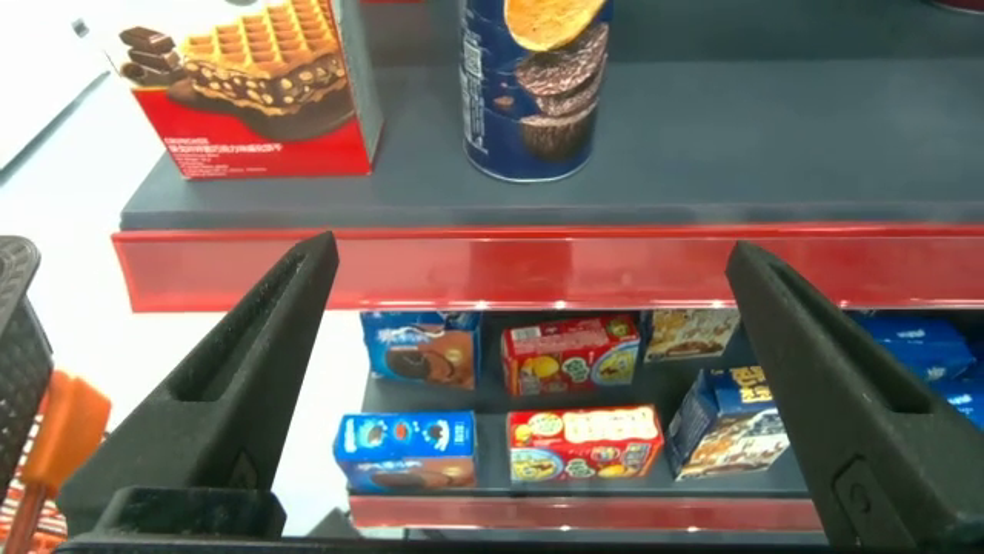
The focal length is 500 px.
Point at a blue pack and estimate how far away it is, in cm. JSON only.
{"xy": [422, 343], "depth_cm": 55.4}
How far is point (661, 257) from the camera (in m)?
0.222
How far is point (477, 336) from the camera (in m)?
0.538
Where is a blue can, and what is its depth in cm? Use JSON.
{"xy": [531, 91], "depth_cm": 20.5}
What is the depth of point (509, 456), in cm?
48.7
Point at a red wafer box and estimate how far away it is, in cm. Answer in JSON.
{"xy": [600, 443], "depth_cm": 47.4}
